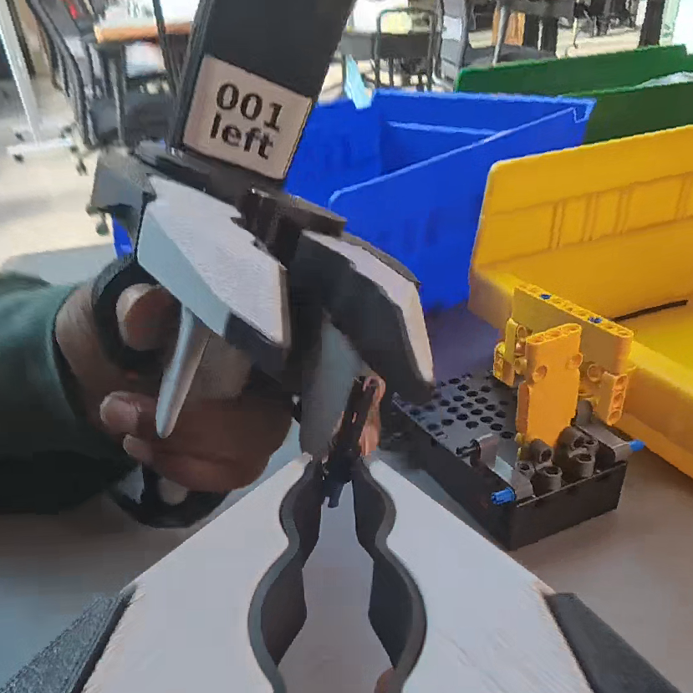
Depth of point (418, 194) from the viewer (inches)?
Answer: Looks like 16.5 in.
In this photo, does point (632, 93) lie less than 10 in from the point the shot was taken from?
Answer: No
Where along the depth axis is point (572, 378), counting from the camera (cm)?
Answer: Roughly 26.6 cm from the viewpoint.
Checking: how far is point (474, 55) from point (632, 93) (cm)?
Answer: About 328.8 cm.
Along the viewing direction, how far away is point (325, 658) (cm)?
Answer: Looks like 22.2 cm.
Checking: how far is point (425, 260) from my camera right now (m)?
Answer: Depth: 0.451 m.
